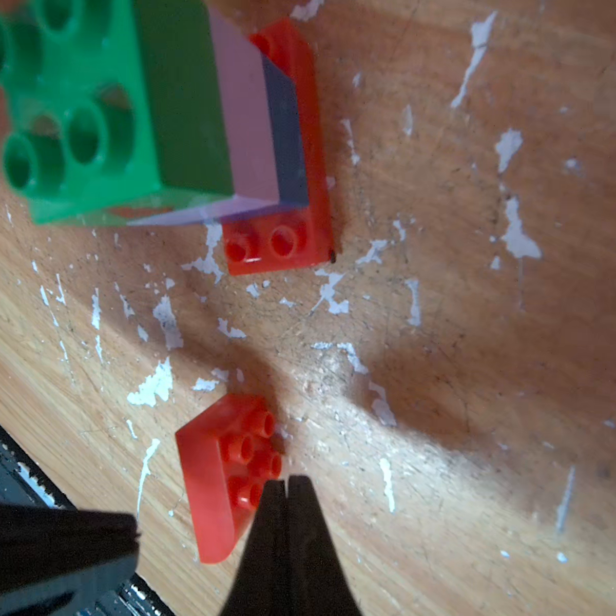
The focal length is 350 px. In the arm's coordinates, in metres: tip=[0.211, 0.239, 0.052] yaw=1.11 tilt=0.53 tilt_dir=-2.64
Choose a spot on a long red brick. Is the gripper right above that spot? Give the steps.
Long red brick: at (286, 245)
Spot straight below the gripper: (335, 429)
Offset right in the picture ≈ -0.011 m
Offset up in the picture ≈ 0.064 m
Picture right, in the arm's axes = (cos(yaw), sin(yaw)) = (cos(1.11), sin(1.11)) = (0.445, 0.896)
Picture up, in the arm's axes = (-sin(yaw), cos(yaw)) = (-0.896, 0.445)
Move = offset right · picture right + offset up · picture up = -0.011 · (0.445, 0.896) + 0.064 · (-0.896, 0.445) = (-0.062, 0.019) m
Goal = tip + move = (0.211, 0.239) + (-0.062, 0.019) = (0.149, 0.258) m
Distance to move = √((-0.062)² + 0.019²) = 0.065 m
Lined up (within 0.02 m)? 0.065 ≥ 0.02, so no
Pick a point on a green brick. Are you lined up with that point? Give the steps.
Green brick: at (83, 107)
Spot straight below the gripper: (335, 429)
Offset right in the picture ≈ -0.012 m
Offset up in the picture ≈ 0.082 m
Picture right, in the arm's axes = (cos(yaw), sin(yaw)) = (cos(1.11), sin(1.11)) = (0.445, 0.896)
Picture up, in the arm's axes = (-sin(yaw), cos(yaw)) = (-0.896, 0.445)
Move = offset right · picture right + offset up · picture up = -0.012 · (0.445, 0.896) + 0.082 · (-0.896, 0.445) = (-0.079, 0.026) m
Goal = tip + move = (0.211, 0.239) + (-0.079, 0.026) = (0.132, 0.265) m
Distance to move = √((-0.079)² + 0.026²) = 0.083 m
Lined up (within 0.02 m)? 0.083 ≥ 0.02, so no
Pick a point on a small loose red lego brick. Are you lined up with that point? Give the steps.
Small loose red lego brick: at (216, 480)
Spot straight below the gripper: (335, 429)
Offset right in the picture ≈ -0.032 m
Offset up in the picture ≈ -0.010 m
Picture right, in the arm's axes = (cos(yaw), sin(yaw)) = (cos(1.11), sin(1.11)) = (0.445, 0.896)
Picture up, in the arm's axes = (-sin(yaw), cos(yaw)) = (-0.896, 0.445)
Move = offset right · picture right + offset up · picture up = -0.032 · (0.445, 0.896) + (-0.010) · (-0.896, 0.445) = (-0.005, -0.033) m
Goal = tip + move = (0.211, 0.239) + (-0.005, -0.033) = (0.206, 0.206) m
Distance to move = √((-0.005)² + (-0.033)²) = 0.033 m
Lined up (within 0.02 m)? 0.033 ≥ 0.02, so no
